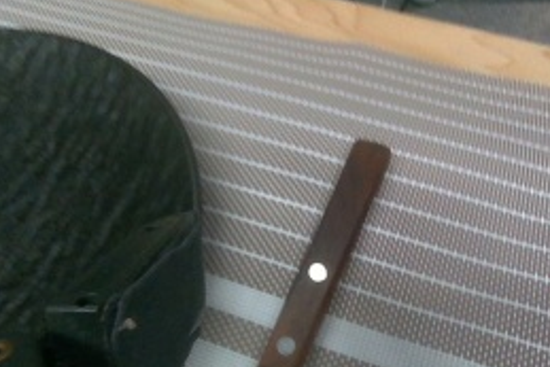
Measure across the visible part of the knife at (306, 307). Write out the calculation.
Physical size ≈ 1.4 cm
Edge pixels: (287, 299), (324, 315)
Size in pixels = √((324 − 287)² + (315 − 299)²) = 40 px
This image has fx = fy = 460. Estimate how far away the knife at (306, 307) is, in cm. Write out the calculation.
Distance = focal length × physical size / size in pixels = 460 × 1.4 / 40 = 16.1 cm
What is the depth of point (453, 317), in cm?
16.1
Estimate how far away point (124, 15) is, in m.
0.260
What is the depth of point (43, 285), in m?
0.155
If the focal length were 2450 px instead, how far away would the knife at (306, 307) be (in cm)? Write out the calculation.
Distance = focal length × physical size / size in pixels = 2450 × 1.4 / 40 = 85.8 cm
